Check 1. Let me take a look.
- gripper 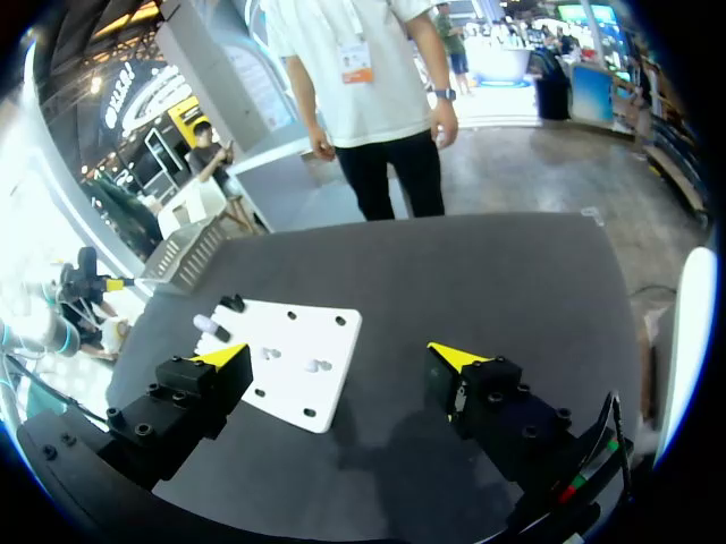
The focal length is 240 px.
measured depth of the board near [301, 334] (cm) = 31.0
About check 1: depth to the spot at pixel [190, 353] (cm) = 37.4
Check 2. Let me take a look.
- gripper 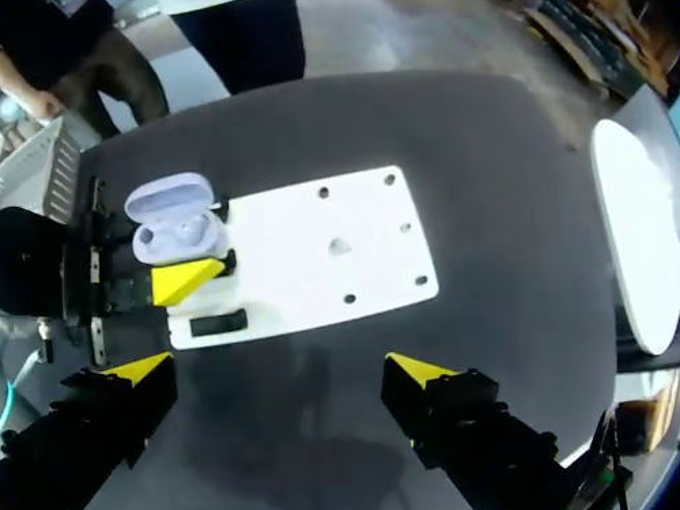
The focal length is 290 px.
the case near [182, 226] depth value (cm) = 12.9
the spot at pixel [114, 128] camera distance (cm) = 75.7
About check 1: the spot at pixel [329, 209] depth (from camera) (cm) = 187.5
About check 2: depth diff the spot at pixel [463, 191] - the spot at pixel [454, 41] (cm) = -104.1
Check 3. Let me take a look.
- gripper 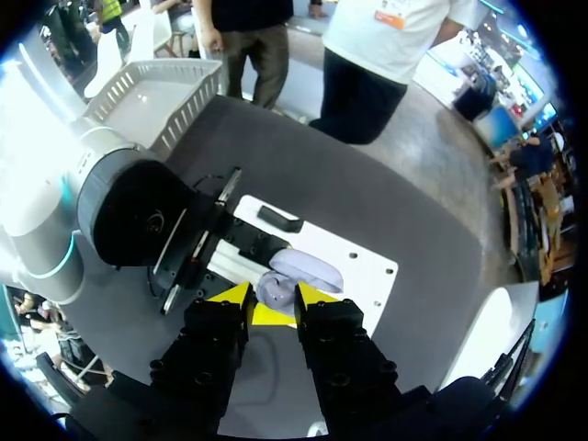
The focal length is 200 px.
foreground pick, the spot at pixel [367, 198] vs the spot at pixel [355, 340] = spot at pixel [355, 340]
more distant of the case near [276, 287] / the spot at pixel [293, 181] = spot at pixel [293, 181]
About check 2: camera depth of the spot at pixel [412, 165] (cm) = 34.4
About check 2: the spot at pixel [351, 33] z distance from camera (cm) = 135.5
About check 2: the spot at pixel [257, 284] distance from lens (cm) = 29.0
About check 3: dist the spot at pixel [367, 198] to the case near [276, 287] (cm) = 27.3
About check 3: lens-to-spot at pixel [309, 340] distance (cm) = 6.9
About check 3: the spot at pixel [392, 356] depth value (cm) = 26.0
